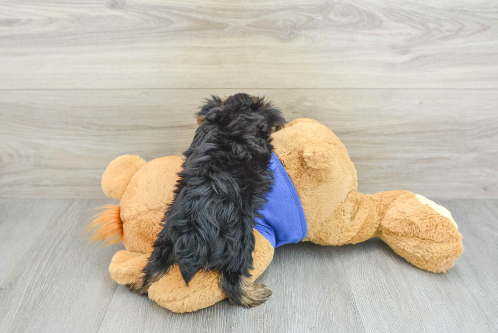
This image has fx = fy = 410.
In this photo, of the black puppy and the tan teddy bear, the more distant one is the tan teddy bear.
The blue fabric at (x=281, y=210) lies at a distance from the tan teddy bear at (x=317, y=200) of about 6 cm.
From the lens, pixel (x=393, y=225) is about 61 cm away.
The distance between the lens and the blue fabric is 55 cm.
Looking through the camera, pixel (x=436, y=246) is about 58 cm away.
